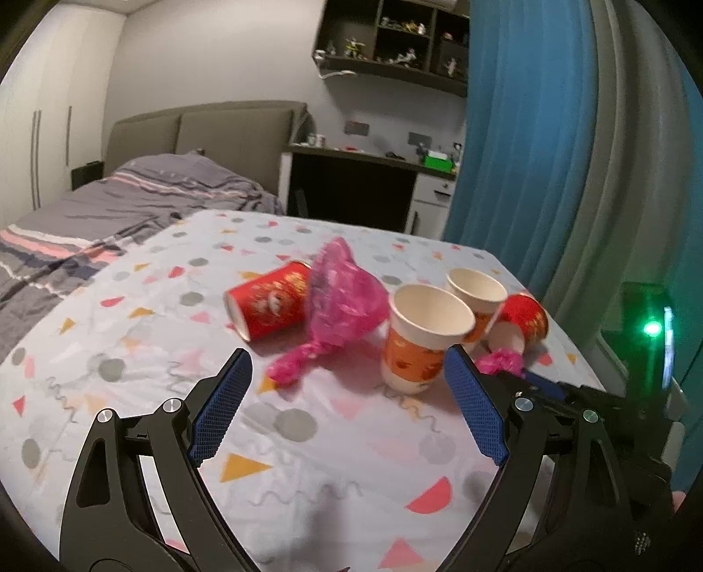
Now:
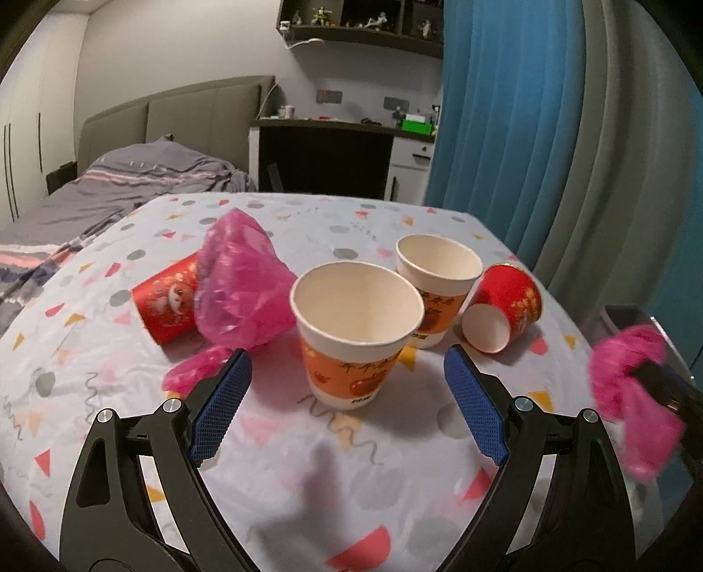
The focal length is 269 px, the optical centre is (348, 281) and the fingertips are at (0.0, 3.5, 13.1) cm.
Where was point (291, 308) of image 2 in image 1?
[392, 313]
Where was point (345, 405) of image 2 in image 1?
[412, 388]
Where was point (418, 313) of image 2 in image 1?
[470, 320]
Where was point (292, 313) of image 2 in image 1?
[392, 316]
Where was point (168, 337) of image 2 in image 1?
[262, 334]
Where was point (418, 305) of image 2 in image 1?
[469, 315]
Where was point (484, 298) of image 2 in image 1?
[506, 318]
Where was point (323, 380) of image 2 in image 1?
[404, 366]
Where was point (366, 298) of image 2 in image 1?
[428, 311]
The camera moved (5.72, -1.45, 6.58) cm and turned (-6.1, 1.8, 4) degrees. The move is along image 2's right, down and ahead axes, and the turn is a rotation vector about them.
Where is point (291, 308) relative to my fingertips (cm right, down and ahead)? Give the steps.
Same point in image 1: (392, 313)
Lens distortion: small
Without the rotation = (392, 313) rotated by (6.1, -1.8, -4) degrees = (384, 281)
Disparity in x = 384 − 291 = 93 px
Pixels from centre = 384 − 348 = 36 px
Depth = (focal length × move right − pixels from centre × move ahead) / disparity = (269 × 5.72 − 36 × 6.58) / 93 = (1538.68 − 236.88) / 93 = 1301.8 / 93 = 14.0 cm
Right of the camera = (x − centre x) × depth / focal length = (291 − 348) × 14.0 / 269 = -3.0 cm
Down from the camera = (y − centre y) × depth / focal length = (308 − 281) × 14.0 / 269 = 1.4 cm
Offset = (right, down, depth) − fingertips = (-3.0, 1.4, 14.0) − (0.0, 3.5, 13.1) = (-3.0, -2.1, 0.9) cm
Is that point where the fingertips would close? maybe
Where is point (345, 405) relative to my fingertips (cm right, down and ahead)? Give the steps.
Same point in image 1: (412, 388)
Lens distortion: too large to triangulate
Depth by eye ≈ 16.4 cm
Right of the camera ≈ -0.2 cm
Down from the camera ≈ 8.2 cm
Offset = (right, down, depth) − fingertips = (-0.2, 8.2, 16.4) − (0.0, 3.5, 13.1) = (-0.2, 4.7, 3.3) cm
Is that point where the fingertips would close? no
